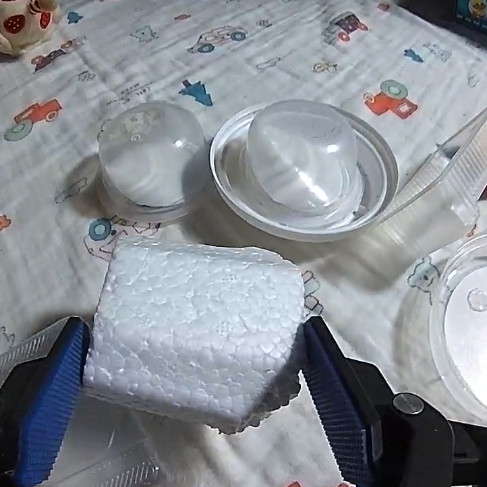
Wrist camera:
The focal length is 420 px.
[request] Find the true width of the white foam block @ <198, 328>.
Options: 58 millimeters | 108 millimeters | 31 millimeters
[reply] 58 millimeters
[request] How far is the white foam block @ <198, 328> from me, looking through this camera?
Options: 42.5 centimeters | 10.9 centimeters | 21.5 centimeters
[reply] 10.9 centimeters
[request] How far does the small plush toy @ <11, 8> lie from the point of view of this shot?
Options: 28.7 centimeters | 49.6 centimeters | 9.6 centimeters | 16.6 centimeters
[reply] 28.7 centimeters
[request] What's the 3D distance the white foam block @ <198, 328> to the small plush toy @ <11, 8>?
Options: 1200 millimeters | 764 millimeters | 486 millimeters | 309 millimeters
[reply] 309 millimeters
